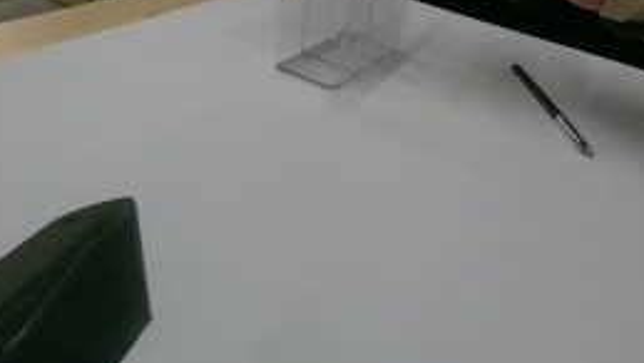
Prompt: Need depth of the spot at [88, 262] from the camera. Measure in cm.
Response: 7.5 cm

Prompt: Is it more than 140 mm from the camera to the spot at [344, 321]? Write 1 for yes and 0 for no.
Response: 1

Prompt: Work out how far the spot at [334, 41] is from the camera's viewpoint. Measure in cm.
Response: 40.7 cm

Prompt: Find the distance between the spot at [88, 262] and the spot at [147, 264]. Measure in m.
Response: 0.184 m

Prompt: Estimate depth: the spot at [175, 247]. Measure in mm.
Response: 262 mm

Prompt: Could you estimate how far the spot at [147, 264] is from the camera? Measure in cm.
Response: 25.1 cm

